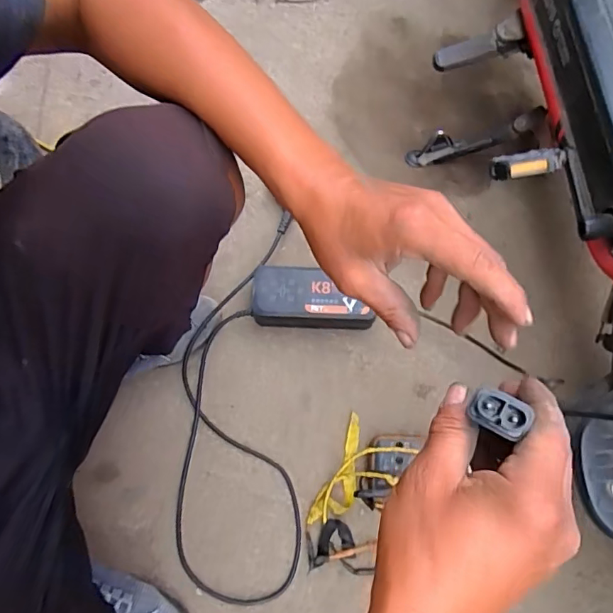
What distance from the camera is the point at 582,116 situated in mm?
541

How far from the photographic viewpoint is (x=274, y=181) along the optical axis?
313 millimetres

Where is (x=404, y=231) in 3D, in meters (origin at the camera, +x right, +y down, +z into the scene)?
(0.053, -0.041, 0.261)

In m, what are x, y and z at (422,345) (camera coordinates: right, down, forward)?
(0.166, 0.055, 0.690)

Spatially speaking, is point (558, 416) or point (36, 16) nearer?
point (558, 416)

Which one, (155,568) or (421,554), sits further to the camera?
(155,568)

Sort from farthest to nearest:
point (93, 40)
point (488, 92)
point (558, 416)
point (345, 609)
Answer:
point (488, 92), point (345, 609), point (93, 40), point (558, 416)

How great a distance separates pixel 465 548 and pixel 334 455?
0.45 m

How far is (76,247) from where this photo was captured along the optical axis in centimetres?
32.9

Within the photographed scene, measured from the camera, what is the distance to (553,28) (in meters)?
0.58

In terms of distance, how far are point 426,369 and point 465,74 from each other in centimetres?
52.0

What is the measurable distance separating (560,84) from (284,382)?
50.9cm

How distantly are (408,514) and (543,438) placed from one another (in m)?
0.08

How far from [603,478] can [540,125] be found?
18.42 inches

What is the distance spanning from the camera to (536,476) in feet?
0.72

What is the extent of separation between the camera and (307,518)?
24.39 inches

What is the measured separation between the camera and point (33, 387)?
386 millimetres

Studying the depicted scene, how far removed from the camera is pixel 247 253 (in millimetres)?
741

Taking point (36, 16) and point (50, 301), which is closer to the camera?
point (36, 16)

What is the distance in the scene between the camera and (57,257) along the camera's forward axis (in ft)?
1.09

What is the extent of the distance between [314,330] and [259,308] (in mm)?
94

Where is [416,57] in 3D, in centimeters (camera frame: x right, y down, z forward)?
(19.3, -43.7, 84.5)

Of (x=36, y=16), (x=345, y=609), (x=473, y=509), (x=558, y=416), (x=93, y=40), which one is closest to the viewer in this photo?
(x=473, y=509)
